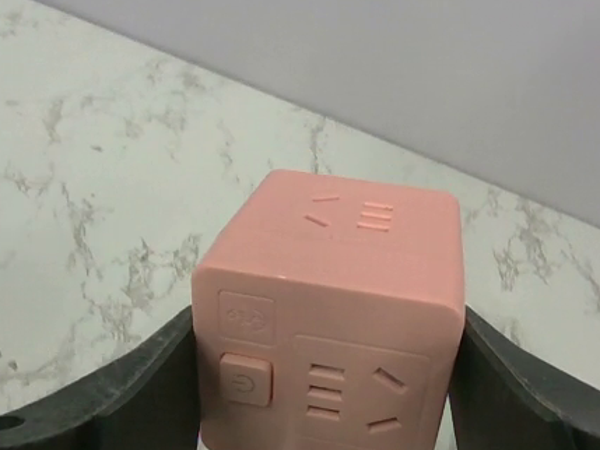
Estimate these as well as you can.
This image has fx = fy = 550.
distance camera the point at x=62, y=196
Roughly 54.2 centimetres
distance from camera to the pink cube plug at x=330, y=326?
Roughly 11.5 centimetres
The point at x=175, y=336 is how far from the camera?
Roughly 12.1 centimetres
Measure how far the point at x=304, y=6 and the pink cube plug at x=330, y=326 are from each other.
Roughly 51.6 centimetres
Which is further into the scene, the point at x=34, y=193 or the point at x=51, y=323?
The point at x=34, y=193
What distance separates the point at x=304, y=6 from the camera?
Roughly 56.9 centimetres
quick check: the point at x=500, y=432 or the point at x=186, y=403 closer to cam?
The point at x=500, y=432
